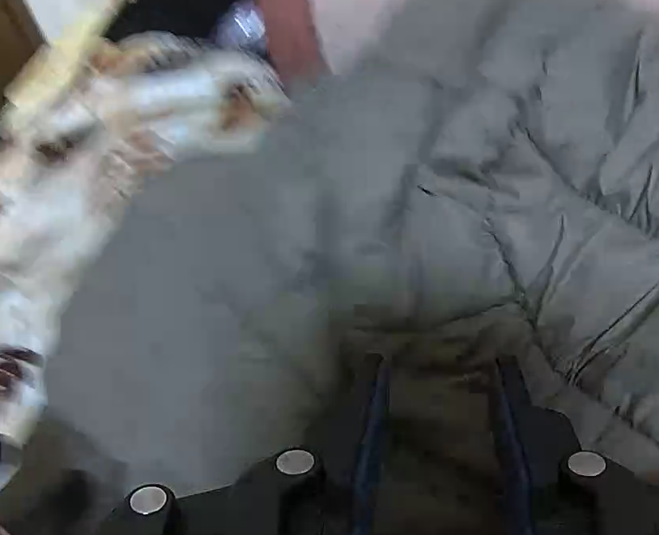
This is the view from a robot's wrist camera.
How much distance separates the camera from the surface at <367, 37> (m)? Around 0.372 metres
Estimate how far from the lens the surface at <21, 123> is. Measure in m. Around 0.647 metres
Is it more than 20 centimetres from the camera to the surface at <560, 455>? No
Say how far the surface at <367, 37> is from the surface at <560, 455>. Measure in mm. Around 372 millimetres
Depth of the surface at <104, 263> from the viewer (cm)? Around 25.8 centimetres
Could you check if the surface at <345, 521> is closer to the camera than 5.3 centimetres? No
